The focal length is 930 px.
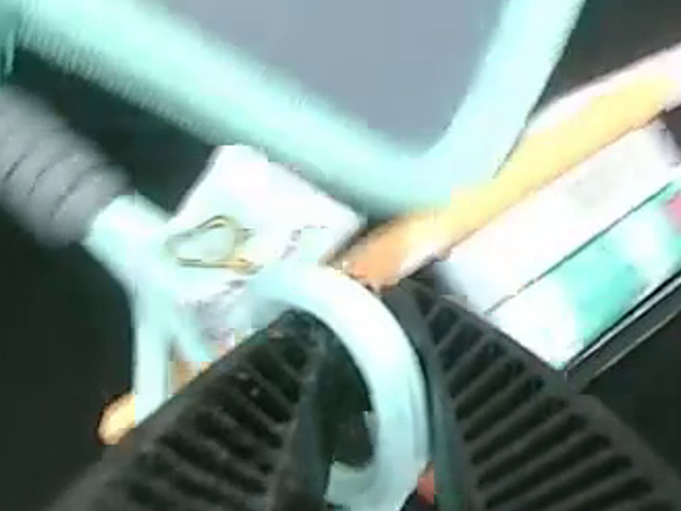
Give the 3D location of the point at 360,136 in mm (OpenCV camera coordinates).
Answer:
(4, -26, 201)

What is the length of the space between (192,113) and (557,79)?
0.08 metres

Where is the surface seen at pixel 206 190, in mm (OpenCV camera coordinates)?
(-26, -13, 191)

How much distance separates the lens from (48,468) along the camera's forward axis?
19.3cm

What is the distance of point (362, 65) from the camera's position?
20.4 centimetres

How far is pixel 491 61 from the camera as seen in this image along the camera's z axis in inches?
8.21

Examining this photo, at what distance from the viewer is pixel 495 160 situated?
0.20 metres

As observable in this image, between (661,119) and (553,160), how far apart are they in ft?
0.11

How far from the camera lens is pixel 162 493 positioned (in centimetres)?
9.7

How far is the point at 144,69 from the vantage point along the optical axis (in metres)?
0.19

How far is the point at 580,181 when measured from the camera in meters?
0.20

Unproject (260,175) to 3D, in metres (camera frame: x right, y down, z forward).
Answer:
(-0.016, -0.016, 0.192)

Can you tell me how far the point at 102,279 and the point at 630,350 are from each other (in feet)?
0.38

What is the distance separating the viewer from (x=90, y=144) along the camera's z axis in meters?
0.20

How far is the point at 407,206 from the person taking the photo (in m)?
0.20

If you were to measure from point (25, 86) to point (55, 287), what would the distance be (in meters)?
0.04

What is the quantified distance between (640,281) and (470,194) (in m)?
0.04

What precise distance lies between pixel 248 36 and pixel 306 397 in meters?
0.11
